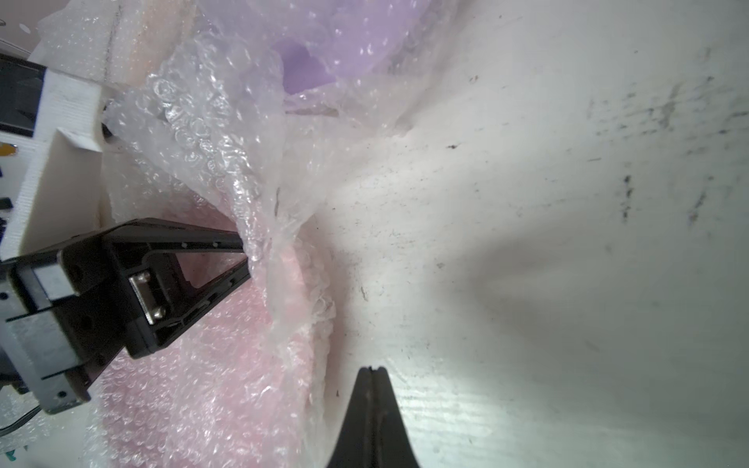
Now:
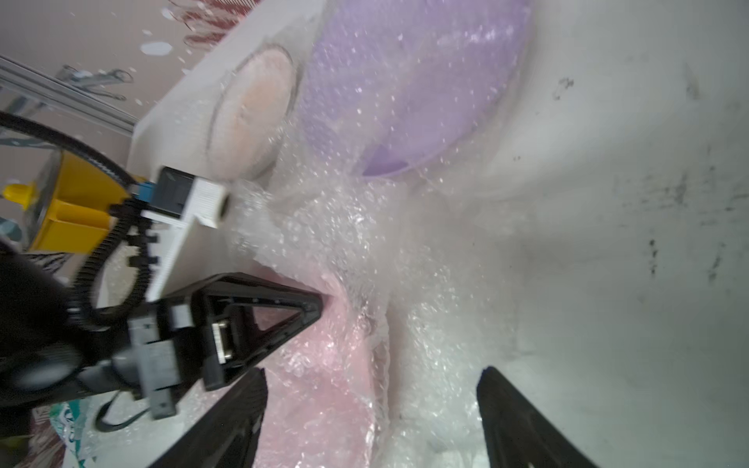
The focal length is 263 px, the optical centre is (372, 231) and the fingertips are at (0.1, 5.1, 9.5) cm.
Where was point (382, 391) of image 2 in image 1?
[319, 354]
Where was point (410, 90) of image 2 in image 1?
out of view
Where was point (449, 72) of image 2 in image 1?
out of view
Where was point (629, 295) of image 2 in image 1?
[596, 245]
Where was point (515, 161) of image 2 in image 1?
[471, 81]
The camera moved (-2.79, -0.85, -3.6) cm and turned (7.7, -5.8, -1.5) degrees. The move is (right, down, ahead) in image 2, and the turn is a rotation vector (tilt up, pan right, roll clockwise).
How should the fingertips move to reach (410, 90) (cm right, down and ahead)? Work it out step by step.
In image 1: out of view, so can't triangulate
Depth by eye ~ 19.4 cm
Right of the camera ~ 2.8 cm
Down from the camera ~ -9.7 cm
Offset = (right, down, depth) - fingertips = (2.8, -9.7, 19.4) - (0.1, 5.1, 9.5) = (2.7, -14.8, 9.9) cm
Between the fingers? no
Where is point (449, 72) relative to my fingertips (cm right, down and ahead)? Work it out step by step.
In image 1: out of view, so can't triangulate
Depth by eye ~ 18.1 cm
Right of the camera ~ 5.3 cm
Down from the camera ~ -10.2 cm
Offset = (right, down, depth) - fingertips = (5.3, -10.2, 18.1) - (0.1, 5.1, 9.5) = (5.2, -15.3, 8.6) cm
Between the fingers? no
